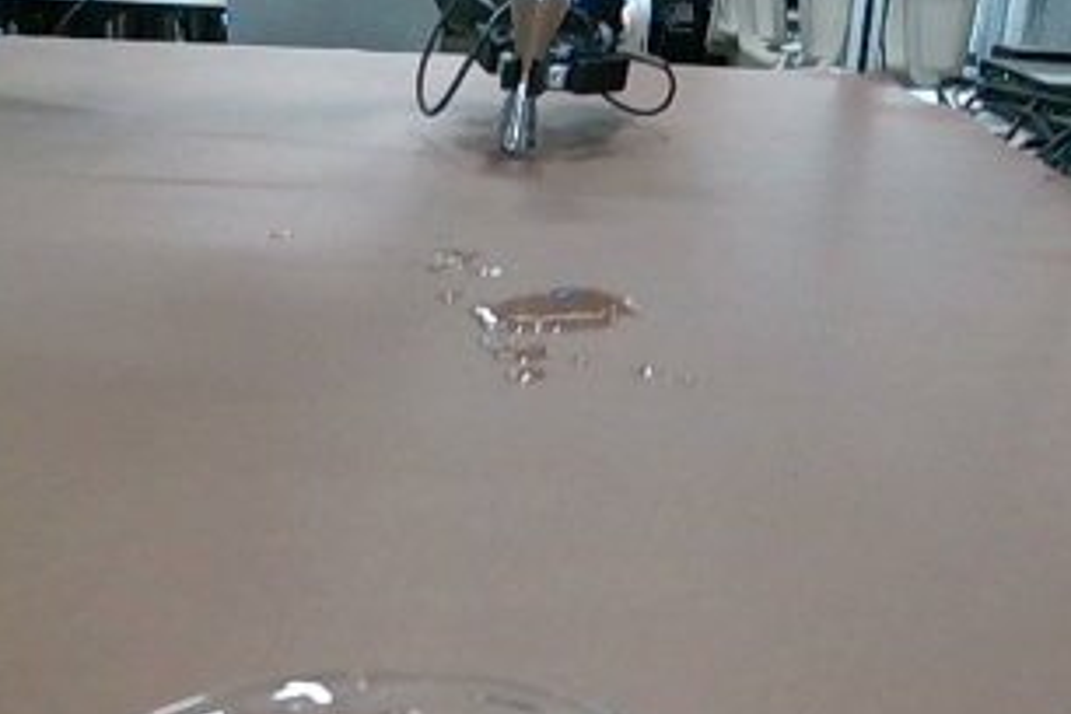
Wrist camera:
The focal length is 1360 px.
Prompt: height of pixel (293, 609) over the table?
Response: ~0.0 centimeters

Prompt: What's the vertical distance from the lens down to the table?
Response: ~18.8 centimeters

